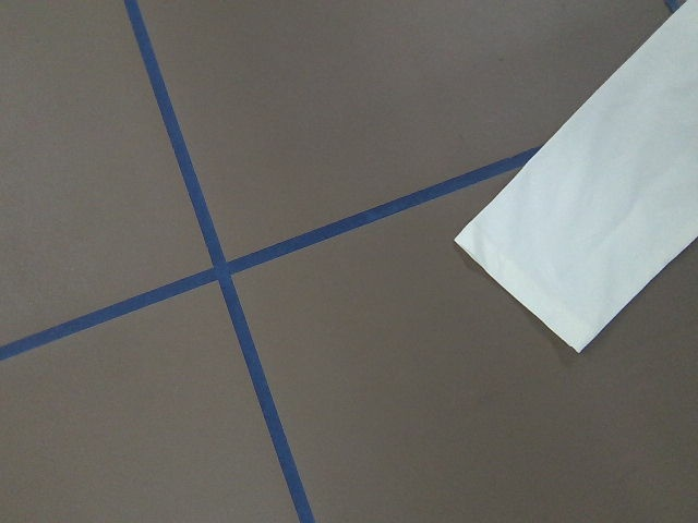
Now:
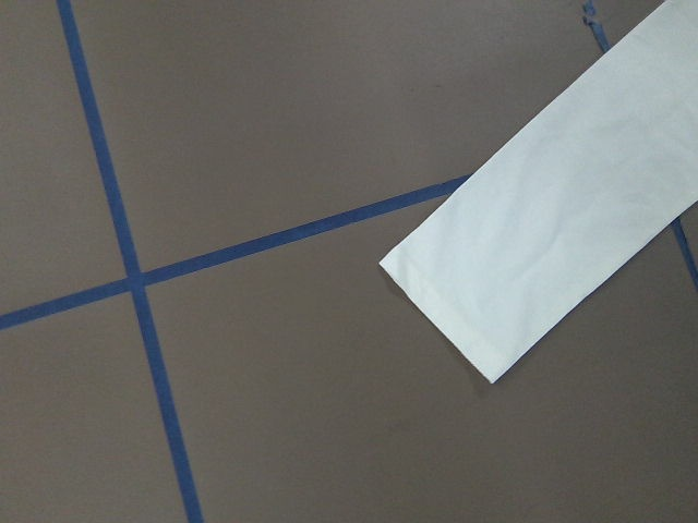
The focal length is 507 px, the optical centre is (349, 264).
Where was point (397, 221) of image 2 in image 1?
[470, 197]
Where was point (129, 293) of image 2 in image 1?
[216, 282]
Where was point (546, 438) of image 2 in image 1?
[637, 406]
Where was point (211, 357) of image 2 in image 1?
[297, 340]
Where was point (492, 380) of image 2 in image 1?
[578, 350]
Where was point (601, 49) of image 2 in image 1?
[669, 9]
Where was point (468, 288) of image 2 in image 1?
[547, 259]
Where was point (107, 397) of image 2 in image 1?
[202, 382]
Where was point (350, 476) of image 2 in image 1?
[440, 450]
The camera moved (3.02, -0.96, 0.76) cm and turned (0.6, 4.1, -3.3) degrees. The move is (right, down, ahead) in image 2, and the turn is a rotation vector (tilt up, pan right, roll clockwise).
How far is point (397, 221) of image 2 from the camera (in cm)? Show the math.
In image 1: (470, 197)
Lens distortion: small
Without the rotation = (470, 197) rotated by (-0.6, -4.1, 3.3) degrees = (436, 209)
Shift in x = 436 − 397 = 39 px
Pixels from centre = 436 − 349 = 87 px
Depth = (focal length × move right − pixels from centre × move ahead) ÷ shift = (507 × 3.02 − 87 × 0.76) ÷ 39 = (1531.14 − 66.12) ÷ 39 = 1465.02 ÷ 39 = 37.6 cm
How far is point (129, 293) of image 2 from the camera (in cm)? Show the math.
In image 1: (216, 282)
Lens distortion: small
Without the rotation = (216, 282) rotated by (-0.6, -4.1, 3.3) degrees = (175, 279)
Shift in x = 175 − 129 = 46 px
Pixels from centre = 175 − 349 = -174 px
Depth = (focal length × move right − pixels from centre × move ahead) ÷ shift = (507 × 3.02 − (-174) × 0.76) ÷ 46 = (1531.14 − (-132.24)) ÷ 46 = 1663.38 ÷ 46 = 36.2 cm
